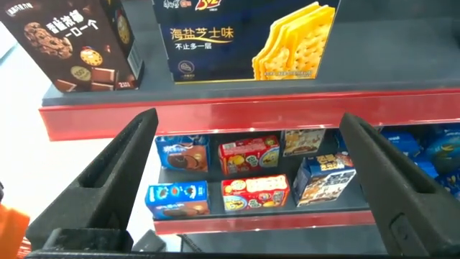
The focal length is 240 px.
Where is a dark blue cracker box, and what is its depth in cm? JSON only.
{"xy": [176, 201], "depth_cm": 50.6}
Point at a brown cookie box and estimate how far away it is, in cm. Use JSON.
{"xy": [74, 34], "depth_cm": 20.5}
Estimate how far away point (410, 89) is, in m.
0.254
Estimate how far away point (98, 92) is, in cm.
25.5
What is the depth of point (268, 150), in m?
0.582
